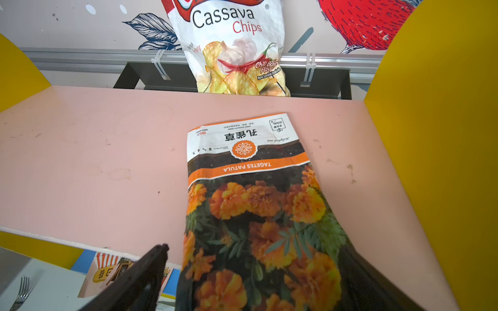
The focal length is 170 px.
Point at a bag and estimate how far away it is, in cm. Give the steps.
Position in the image: (265, 237)
Edges: (186, 212), (332, 212)
Apparent span = 332 − 186 = 146 px
Real span ≈ 10.4 cm
Depth = focal length × real span ÷ apparent span = 170 × 10.4 ÷ 146 = 12.1 cm
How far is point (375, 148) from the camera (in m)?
0.167
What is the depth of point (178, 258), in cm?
11.3
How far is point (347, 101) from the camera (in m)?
0.222
